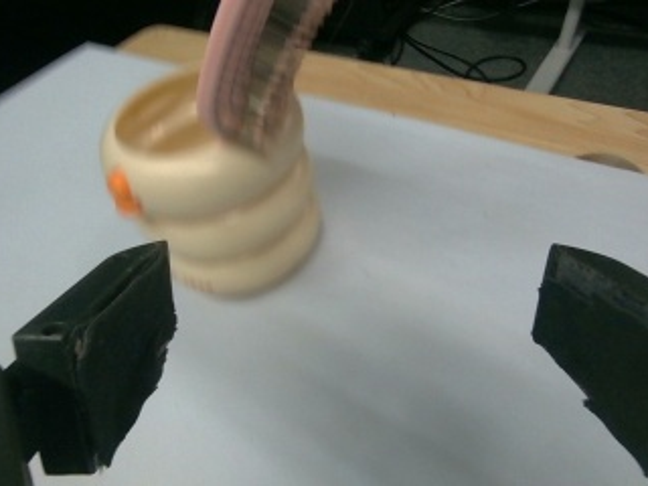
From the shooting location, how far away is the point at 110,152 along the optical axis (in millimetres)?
194

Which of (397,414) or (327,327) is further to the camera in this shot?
(327,327)

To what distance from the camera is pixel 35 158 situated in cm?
36.9

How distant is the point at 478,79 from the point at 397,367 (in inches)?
56.10

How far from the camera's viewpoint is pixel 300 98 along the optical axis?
38.1cm

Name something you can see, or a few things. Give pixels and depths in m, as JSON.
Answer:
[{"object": "cup", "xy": [215, 209], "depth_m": 0.196}]

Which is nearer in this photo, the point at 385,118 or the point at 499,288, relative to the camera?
the point at 499,288

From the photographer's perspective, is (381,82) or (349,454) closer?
(349,454)

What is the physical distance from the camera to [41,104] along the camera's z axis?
43.0 centimetres

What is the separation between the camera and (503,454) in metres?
0.187

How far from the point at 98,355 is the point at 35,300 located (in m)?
0.253

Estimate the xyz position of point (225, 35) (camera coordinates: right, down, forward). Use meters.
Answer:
(-0.032, -0.067, 0.141)

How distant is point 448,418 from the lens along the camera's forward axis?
0.652 ft

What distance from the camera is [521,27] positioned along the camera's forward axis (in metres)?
1.607

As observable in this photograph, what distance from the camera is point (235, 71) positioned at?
152 millimetres

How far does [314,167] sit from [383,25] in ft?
4.632

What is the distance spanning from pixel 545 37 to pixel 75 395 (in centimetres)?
184.4

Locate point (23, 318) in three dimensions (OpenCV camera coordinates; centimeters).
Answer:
(-18.3, 4.6, 26.0)
